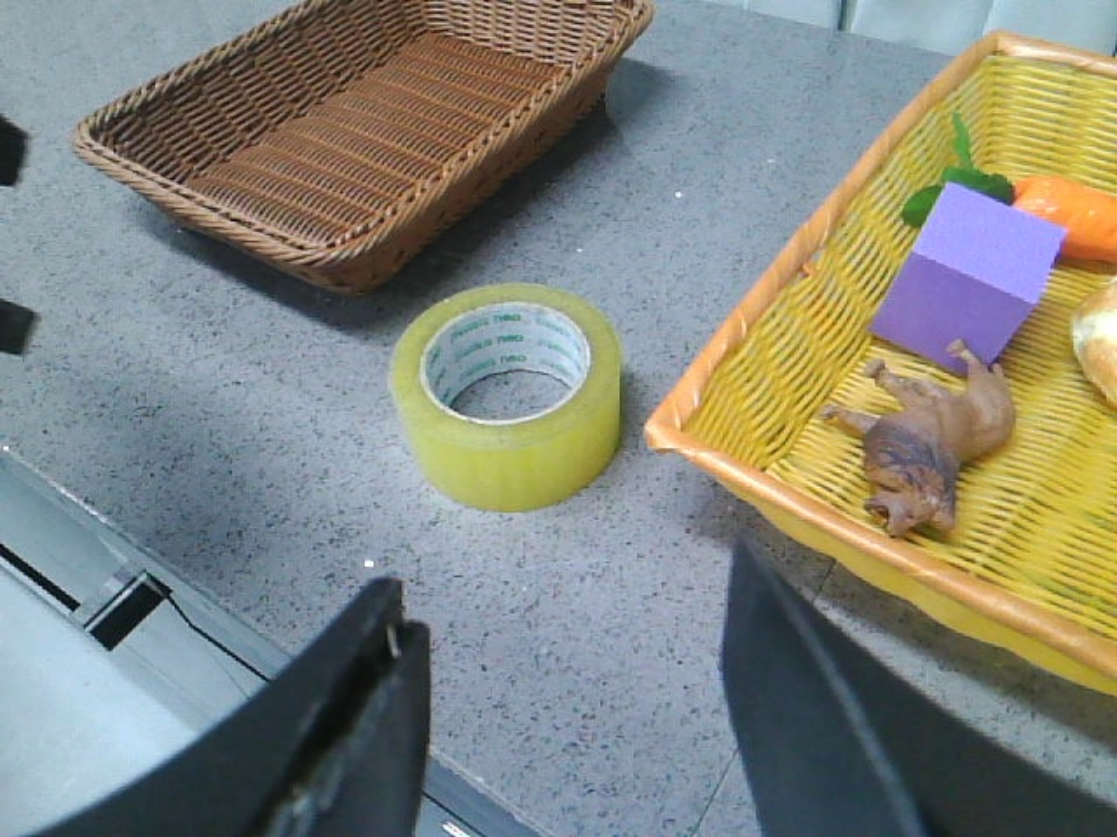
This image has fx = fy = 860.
Q1. From the camera's view, which way should the carrot be slid if it is meant to get closer to the tape sideways: left or right?
A1. left

Q2. Pushing it toward the image centre, which direction does the carrot go: right or left?
A2. left

Q3. If the tape were nudged slightly leftward in the image, would it get farther sideways from the purple block @ <971, 279>?
A3. yes

Q4. Ranked by vertical place in the image, with rank 1 nearest the top edge, which of the carrot or the tape has the higher-numbered rank?
A4. the tape

